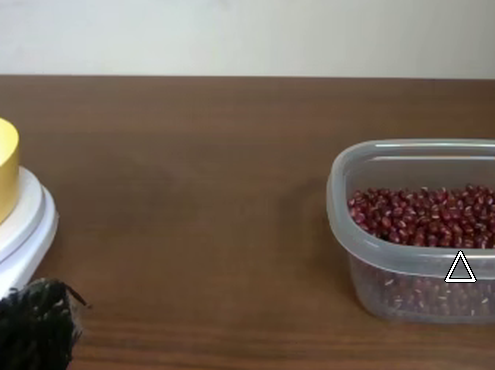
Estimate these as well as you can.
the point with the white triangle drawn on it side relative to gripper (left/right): Right
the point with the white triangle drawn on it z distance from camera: 240 mm
